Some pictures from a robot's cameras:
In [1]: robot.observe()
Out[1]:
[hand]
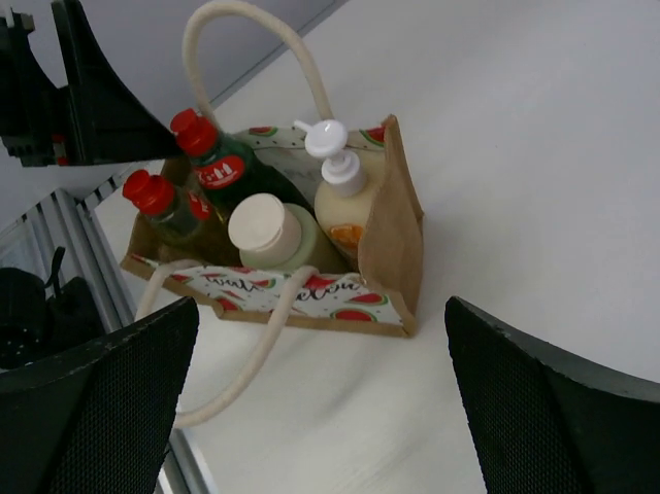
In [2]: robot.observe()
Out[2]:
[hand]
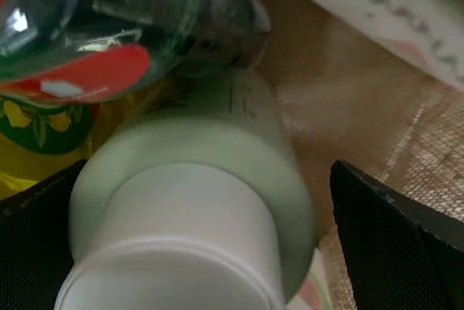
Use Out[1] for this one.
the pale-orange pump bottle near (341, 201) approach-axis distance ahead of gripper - 151 mm.
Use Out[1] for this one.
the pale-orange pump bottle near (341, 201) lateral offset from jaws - Right: 13 mm.
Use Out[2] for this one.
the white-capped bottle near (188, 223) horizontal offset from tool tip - Left: 3 mm.
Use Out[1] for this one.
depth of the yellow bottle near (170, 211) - 302 mm.
